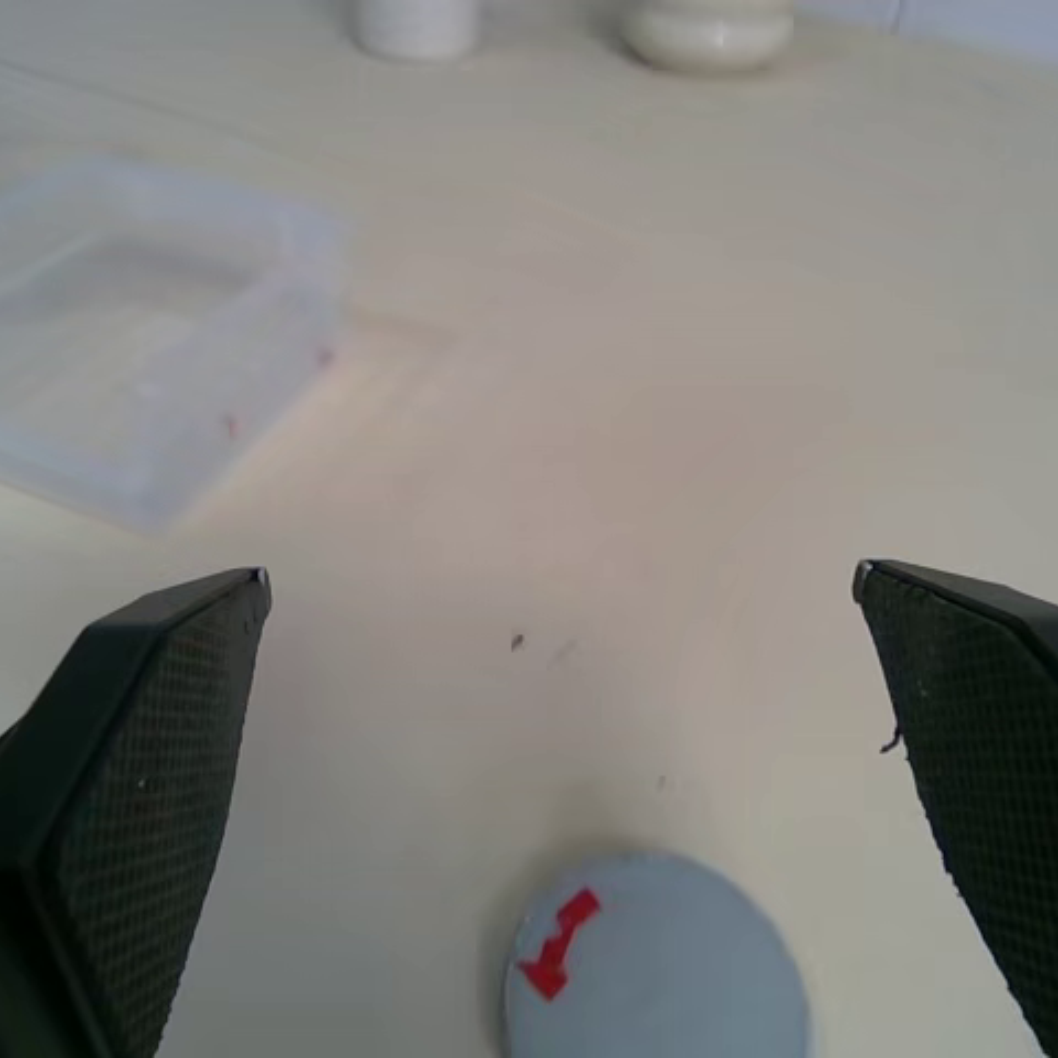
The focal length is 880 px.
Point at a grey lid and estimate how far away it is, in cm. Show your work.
Pixel: (657, 966)
Edges: (508, 954), (790, 954)
Apparent size = 790 − 508 = 282 px
Actual size ≈ 4.4 cm
Distance = focal length × actual size / apparent size = 880 × 4.4 / 282 = 13.7 cm
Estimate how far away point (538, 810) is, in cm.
16.0
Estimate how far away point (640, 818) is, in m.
0.159
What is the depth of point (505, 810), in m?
0.160
